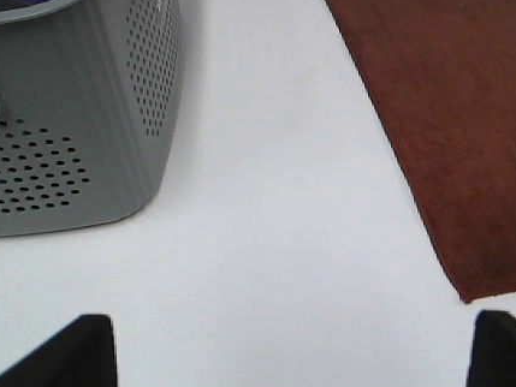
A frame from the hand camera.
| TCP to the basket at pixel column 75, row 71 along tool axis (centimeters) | 25 |
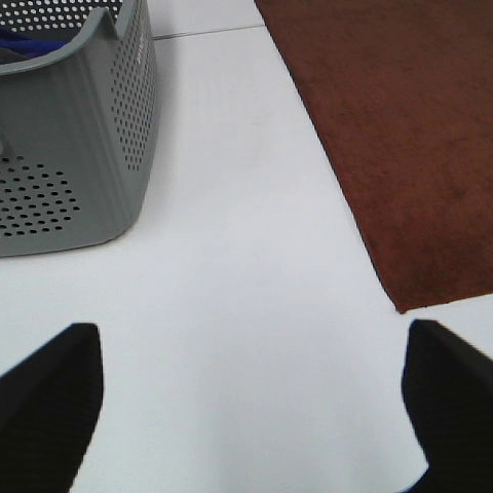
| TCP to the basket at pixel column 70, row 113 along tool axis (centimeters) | 25 |
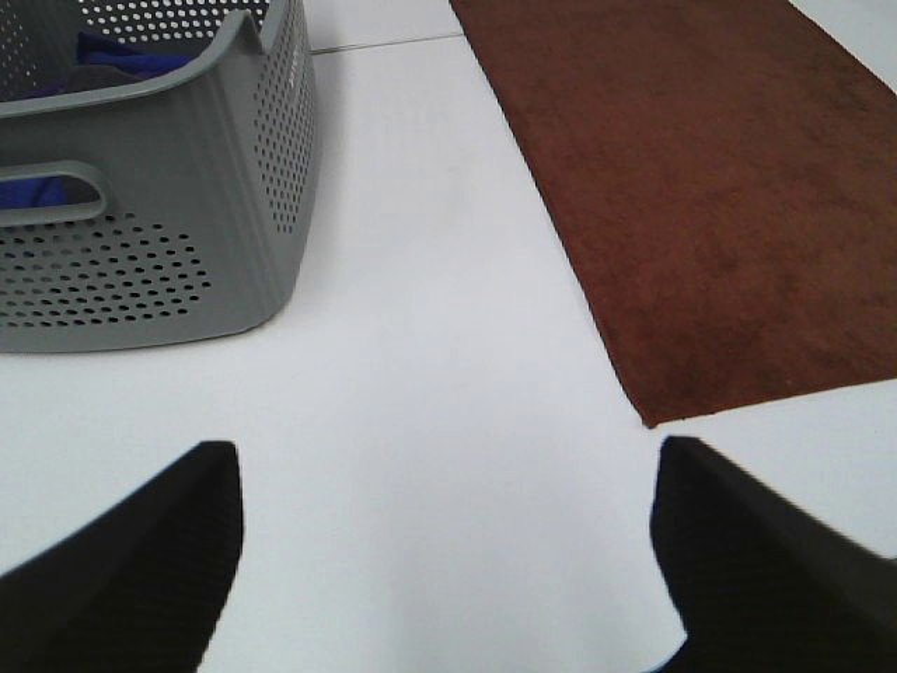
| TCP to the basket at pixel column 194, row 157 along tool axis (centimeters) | 25 |
